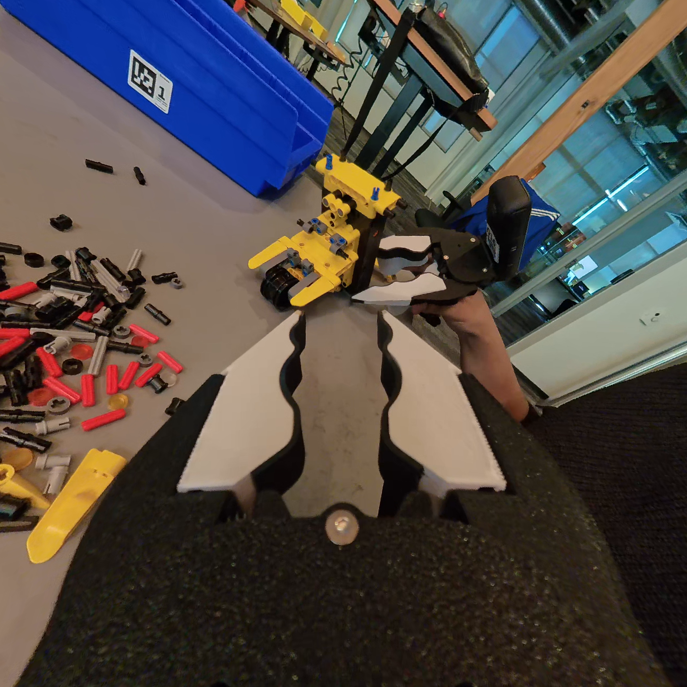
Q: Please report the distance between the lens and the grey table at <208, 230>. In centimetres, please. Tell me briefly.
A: Roughly 26 centimeters.
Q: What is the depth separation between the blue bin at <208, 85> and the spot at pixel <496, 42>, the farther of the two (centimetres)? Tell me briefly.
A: 462 centimeters, approximately.
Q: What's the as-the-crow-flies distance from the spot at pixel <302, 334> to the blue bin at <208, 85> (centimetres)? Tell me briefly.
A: About 30 centimeters.
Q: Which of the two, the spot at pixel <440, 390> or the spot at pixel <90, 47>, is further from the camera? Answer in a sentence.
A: The spot at pixel <90, 47> lies farther out.
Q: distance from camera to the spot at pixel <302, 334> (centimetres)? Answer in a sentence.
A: It's roughly 13 centimeters from the lens.
